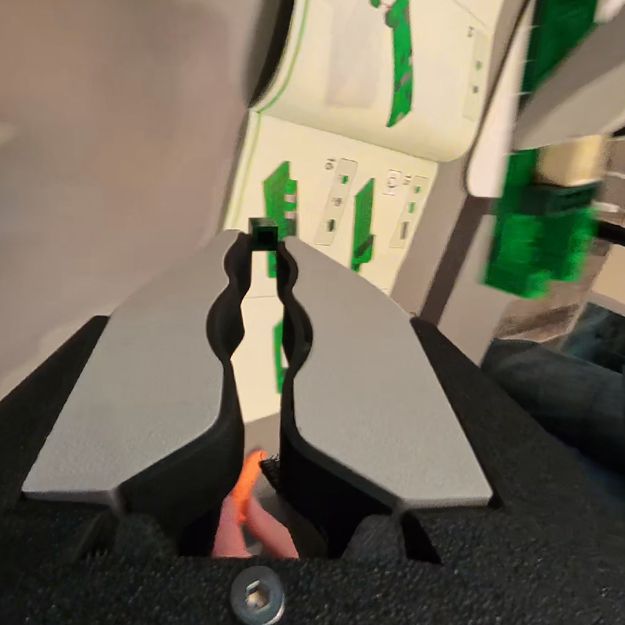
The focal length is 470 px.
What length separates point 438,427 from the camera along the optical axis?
77 millimetres

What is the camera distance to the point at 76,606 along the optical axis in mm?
49

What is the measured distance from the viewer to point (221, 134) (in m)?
0.21

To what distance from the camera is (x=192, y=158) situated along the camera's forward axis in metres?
0.21

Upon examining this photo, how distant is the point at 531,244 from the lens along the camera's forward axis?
0.15 metres

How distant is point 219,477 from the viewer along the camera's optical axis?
2.89 inches

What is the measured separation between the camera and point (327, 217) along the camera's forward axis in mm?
291

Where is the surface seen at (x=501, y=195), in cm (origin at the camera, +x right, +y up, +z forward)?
(5.4, 3.6, 14.1)

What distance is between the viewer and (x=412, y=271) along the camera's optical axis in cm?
40.1

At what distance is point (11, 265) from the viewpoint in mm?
176
